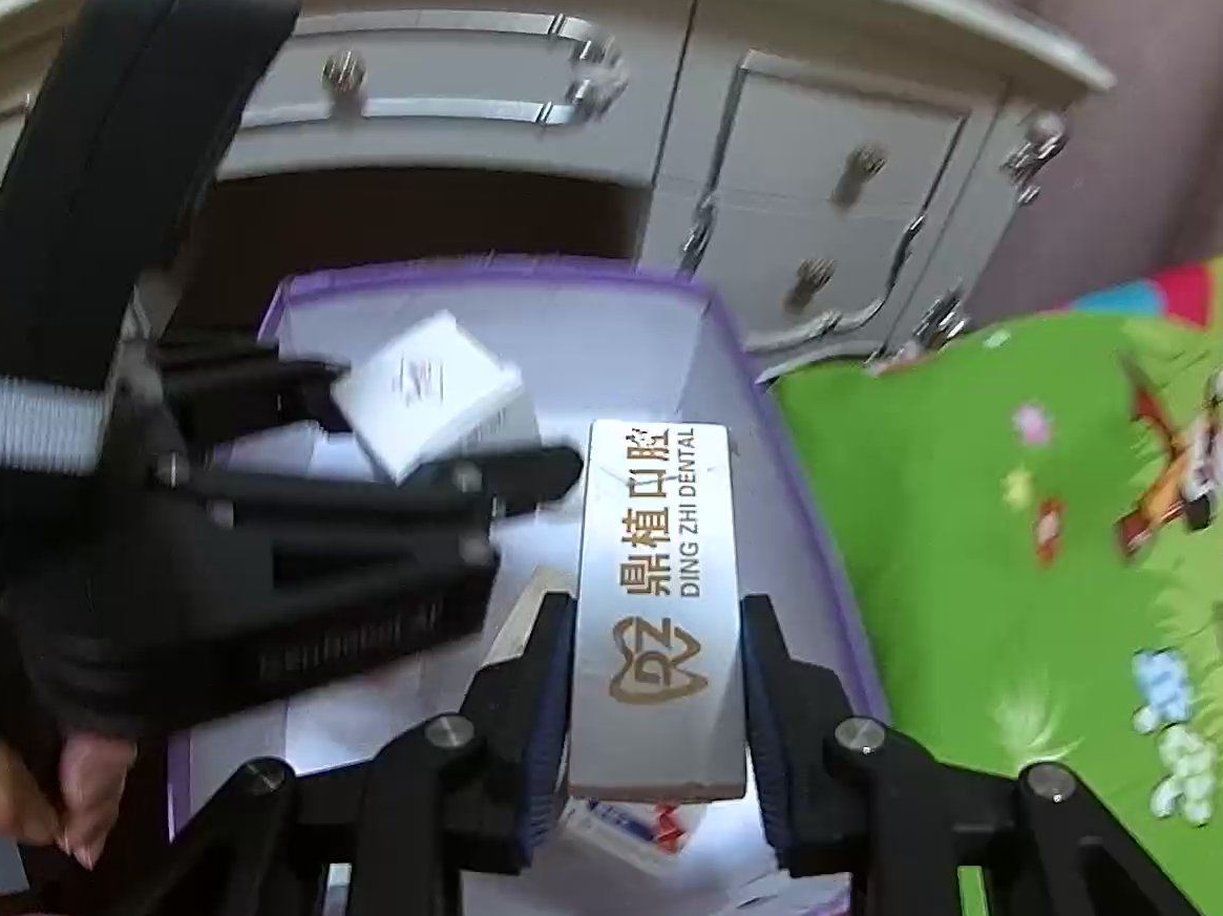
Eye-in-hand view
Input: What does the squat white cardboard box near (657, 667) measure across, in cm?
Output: Around 2.9 cm.
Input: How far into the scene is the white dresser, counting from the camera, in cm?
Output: Around 41.0 cm.
